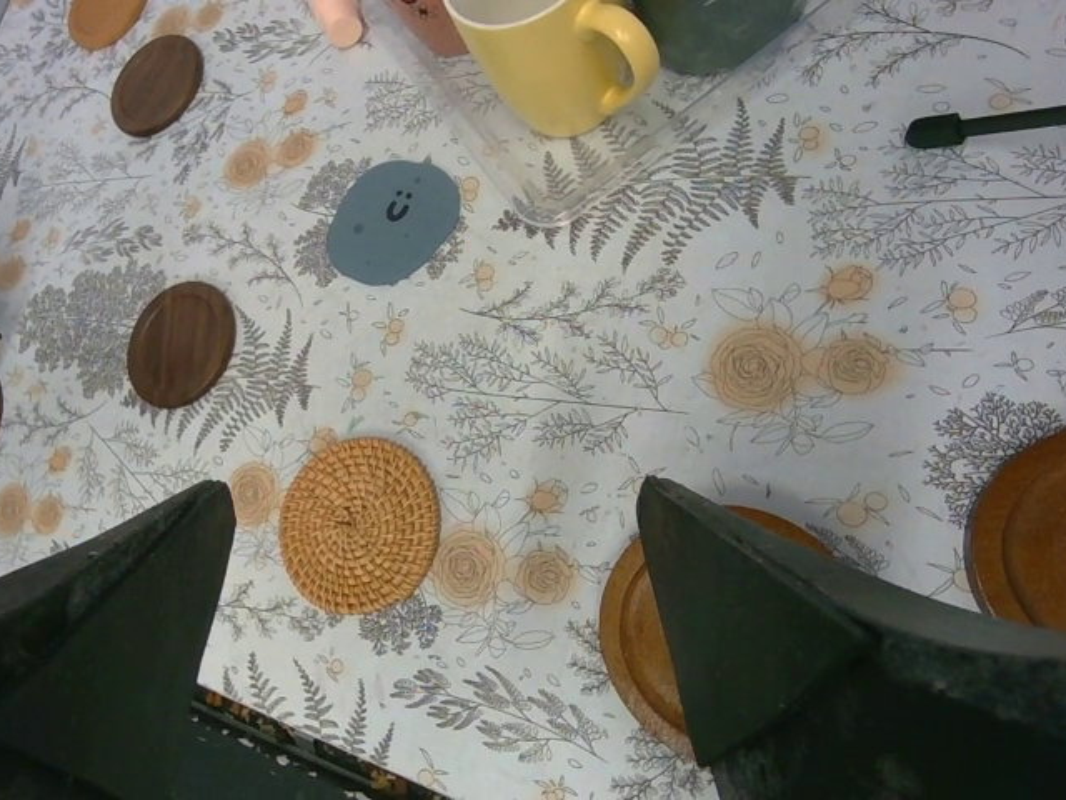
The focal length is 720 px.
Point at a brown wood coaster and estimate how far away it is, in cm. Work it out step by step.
Location: (184, 332)
Edge pixels: (151, 404), (211, 285)
Size in the image = √((211 - 151)² + (404 - 285)²) = 133 px
Physical size ≈ 9.0 cm
Depth = focal length · physical size / size in the image = 720 · 9.0 / 133 = 48.7 cm
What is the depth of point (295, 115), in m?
0.504
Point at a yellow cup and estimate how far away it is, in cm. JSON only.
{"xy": [542, 42], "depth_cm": 32.7}
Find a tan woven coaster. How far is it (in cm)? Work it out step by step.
Location: (360, 512)
Edge pixels: (359, 439), (359, 612)
Size in the image = 612 - 439 = 173 px
Physical size ≈ 9.5 cm
Depth = focal length · physical size / size in the image = 720 · 9.5 / 173 = 39.5 cm
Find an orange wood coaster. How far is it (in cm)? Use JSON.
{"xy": [630, 620], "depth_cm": 32.7}
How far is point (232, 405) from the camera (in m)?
0.461
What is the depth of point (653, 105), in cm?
39.5
